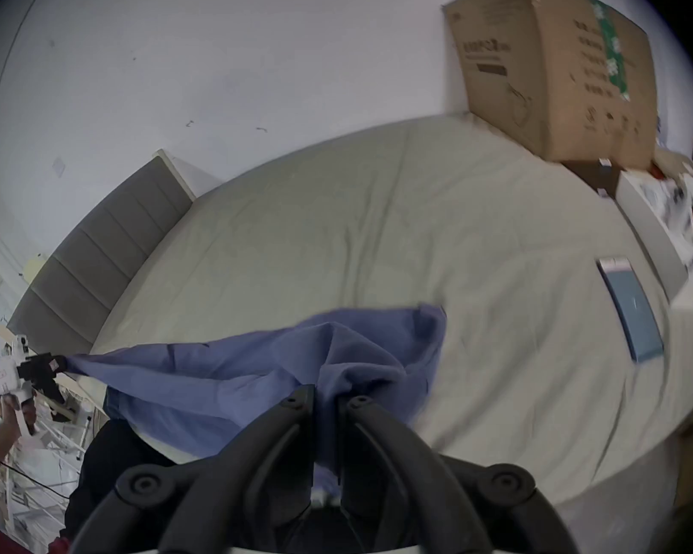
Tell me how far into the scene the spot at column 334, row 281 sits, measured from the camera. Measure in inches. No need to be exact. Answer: 14 inches from the camera.
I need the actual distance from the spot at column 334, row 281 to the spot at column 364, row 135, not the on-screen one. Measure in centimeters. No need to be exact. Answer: Roughly 76 centimeters.
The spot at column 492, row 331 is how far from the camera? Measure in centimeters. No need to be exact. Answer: Roughly 23 centimeters from the viewpoint.
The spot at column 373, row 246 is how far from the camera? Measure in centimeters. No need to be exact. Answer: It's 38 centimeters away.
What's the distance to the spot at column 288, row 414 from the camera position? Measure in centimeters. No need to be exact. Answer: Around 8 centimeters.
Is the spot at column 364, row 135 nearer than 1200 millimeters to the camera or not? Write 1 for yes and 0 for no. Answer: 1
